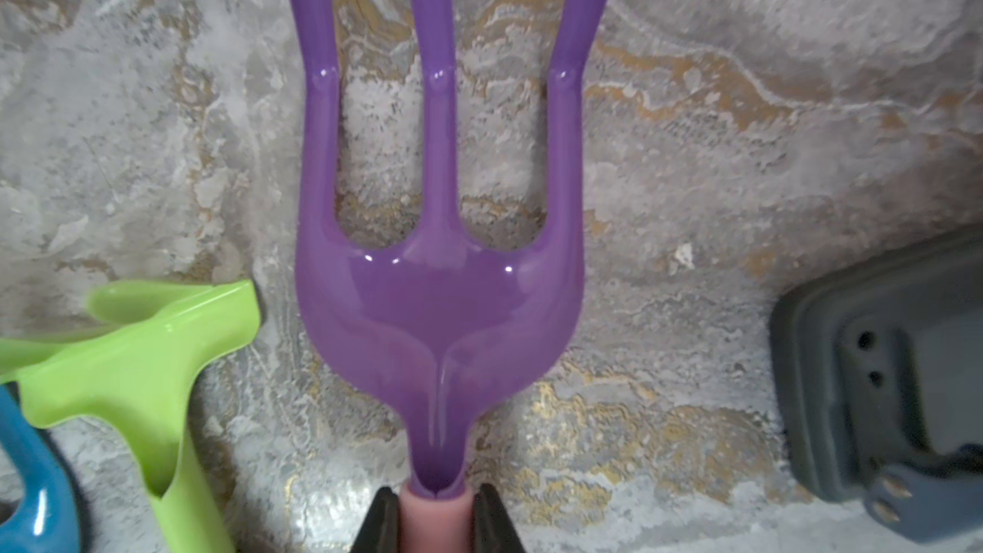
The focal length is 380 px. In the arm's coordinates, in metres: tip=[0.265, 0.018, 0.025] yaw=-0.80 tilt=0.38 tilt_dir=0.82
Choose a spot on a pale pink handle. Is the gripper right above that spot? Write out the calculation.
Pale pink handle: at (435, 521)
Going straight down, the gripper lands at: (440, 508)
Gap right in the image ≈ -0.001 m
Gap up in the image ≈ 0.008 m (measured parallel to the ground, though from here the point appears below the landing spot)
Image right, in the arm's axes = (cos(yaw), sin(yaw)) = (cos(-0.80), sin(-0.80)) = (0.697, -0.717)
Image up, in the arm's axes = (-sin(yaw), cos(yaw)) = (0.717, 0.697)
Move = gap right × image right + gap up × image up = -0.001 × (0.697, -0.717) + 0.008 × (0.717, 0.697) = (0.005, 0.006) m
Target = tip + move = (0.265, 0.018) + (0.005, 0.006) = (0.270, 0.024) m
Length of the move = √(0.005² + 0.006²) = 0.008 m
Lined up (within 0.02 m)? 0.008 < 0.02, so yes
